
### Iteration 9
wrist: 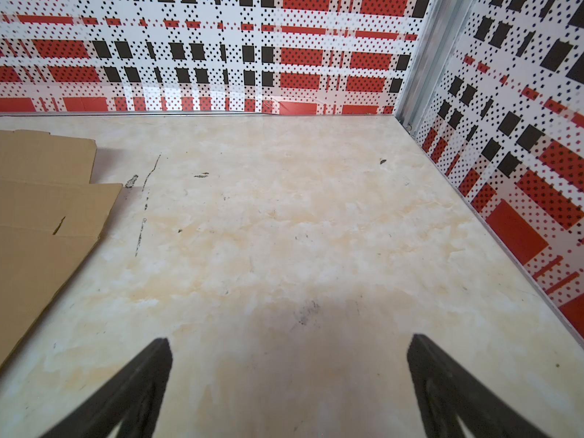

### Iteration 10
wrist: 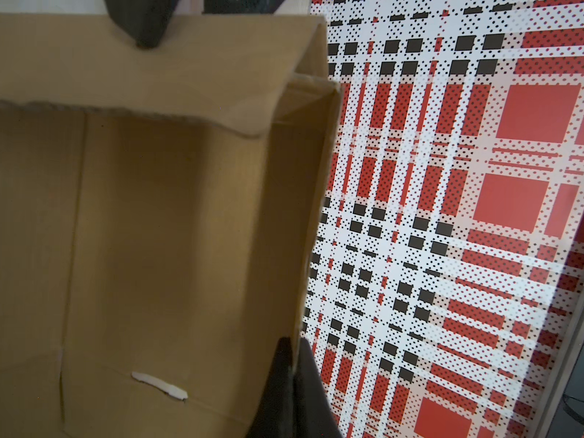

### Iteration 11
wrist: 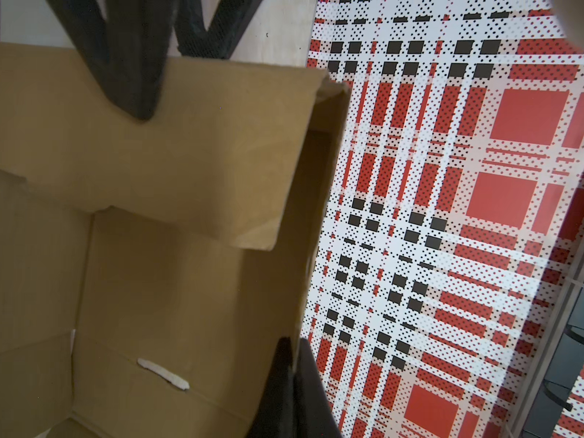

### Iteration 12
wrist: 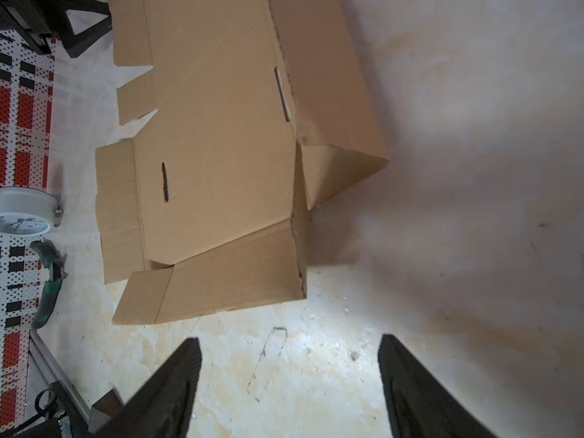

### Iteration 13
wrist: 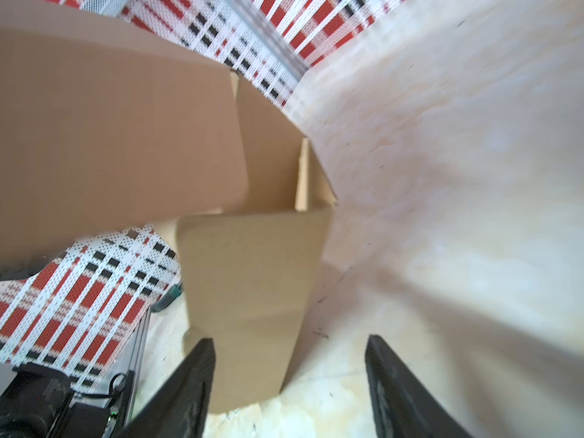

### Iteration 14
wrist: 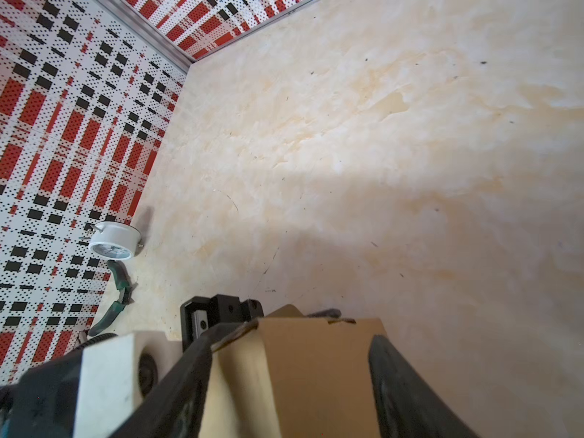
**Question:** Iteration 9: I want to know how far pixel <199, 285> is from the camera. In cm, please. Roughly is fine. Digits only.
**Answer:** 20

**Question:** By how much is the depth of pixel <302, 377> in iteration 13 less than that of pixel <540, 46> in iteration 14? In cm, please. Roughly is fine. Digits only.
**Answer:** 3

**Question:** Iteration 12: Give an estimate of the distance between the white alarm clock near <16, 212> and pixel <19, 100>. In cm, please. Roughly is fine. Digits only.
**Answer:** 30

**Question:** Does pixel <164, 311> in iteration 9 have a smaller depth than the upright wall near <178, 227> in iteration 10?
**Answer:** No.

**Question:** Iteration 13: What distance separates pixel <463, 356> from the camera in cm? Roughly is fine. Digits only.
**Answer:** 11

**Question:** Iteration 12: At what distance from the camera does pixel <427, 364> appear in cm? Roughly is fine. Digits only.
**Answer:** 11

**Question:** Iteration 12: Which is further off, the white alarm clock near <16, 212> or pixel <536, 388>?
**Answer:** white alarm clock near <16, 212>

